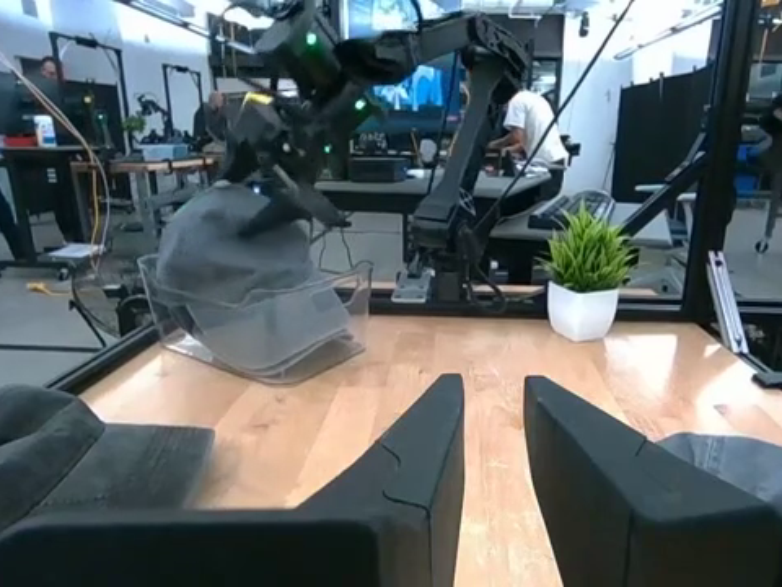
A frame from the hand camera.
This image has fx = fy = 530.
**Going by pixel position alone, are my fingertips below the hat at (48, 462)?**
no

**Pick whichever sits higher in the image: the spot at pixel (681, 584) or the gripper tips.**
the gripper tips

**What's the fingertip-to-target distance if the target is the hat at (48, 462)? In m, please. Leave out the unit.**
0.363

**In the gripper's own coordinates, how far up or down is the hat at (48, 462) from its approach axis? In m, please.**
down: 0.162

